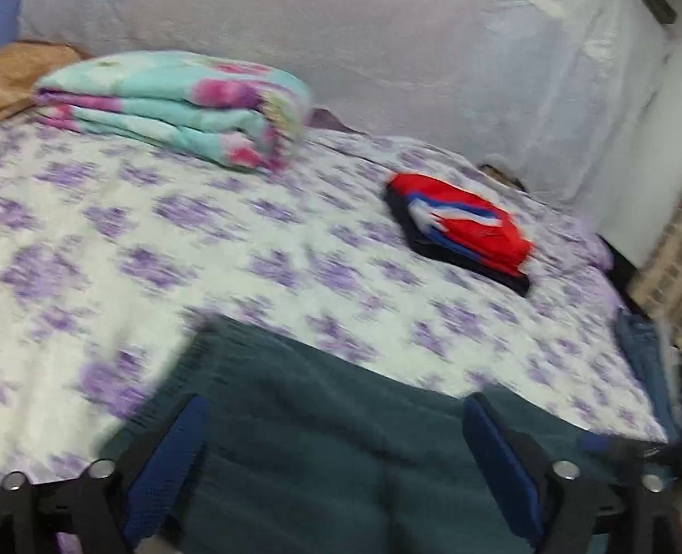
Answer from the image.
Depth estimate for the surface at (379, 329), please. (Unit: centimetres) 29.2 centimetres.
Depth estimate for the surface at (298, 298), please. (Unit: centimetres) 26.4 centimetres.
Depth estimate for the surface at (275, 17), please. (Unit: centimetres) 63.2 centimetres.
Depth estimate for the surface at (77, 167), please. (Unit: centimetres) 27.8 centimetres.
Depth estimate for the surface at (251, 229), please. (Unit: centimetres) 30.8 centimetres.
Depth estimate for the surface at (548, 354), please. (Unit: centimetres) 39.0 centimetres.
